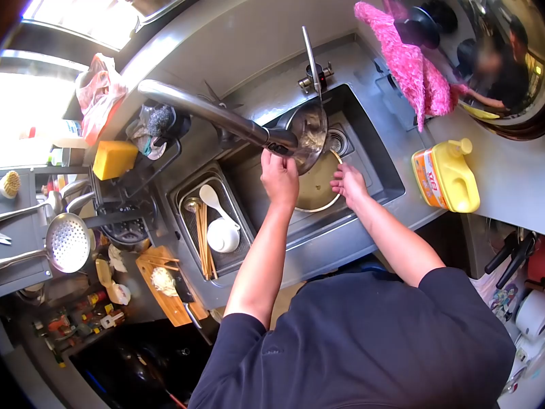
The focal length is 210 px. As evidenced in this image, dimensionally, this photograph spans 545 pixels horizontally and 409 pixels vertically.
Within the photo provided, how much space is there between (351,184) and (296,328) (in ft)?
1.139

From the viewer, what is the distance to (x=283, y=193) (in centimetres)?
44.6

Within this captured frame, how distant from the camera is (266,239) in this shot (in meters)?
0.419

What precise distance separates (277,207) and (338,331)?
11.23 inches

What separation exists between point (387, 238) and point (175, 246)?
26.78 inches

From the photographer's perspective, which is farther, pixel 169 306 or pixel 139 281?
pixel 139 281

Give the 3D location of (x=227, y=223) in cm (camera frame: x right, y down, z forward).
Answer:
(-14.5, 6.2, 67.0)

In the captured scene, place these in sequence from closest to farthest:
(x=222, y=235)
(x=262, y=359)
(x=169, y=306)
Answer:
(x=262, y=359) → (x=222, y=235) → (x=169, y=306)

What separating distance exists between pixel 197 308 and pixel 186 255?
0.208m

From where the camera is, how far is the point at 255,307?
1.136ft

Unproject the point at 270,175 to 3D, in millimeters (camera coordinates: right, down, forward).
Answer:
(-4, -61, 441)

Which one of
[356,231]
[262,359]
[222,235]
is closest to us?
[262,359]

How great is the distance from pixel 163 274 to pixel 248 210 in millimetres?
423

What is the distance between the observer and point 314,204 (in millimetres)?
1012

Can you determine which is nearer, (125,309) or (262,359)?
(262,359)

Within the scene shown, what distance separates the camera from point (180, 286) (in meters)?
0.692

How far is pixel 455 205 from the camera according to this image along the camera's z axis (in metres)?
0.297

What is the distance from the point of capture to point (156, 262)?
73.0cm

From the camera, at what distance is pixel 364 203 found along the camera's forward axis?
1.461ft

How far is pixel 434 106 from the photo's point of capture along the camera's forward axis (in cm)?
19.4

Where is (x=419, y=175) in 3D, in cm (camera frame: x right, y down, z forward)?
(36.0, -7.3, 41.8)

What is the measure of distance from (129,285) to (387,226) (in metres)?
1.153
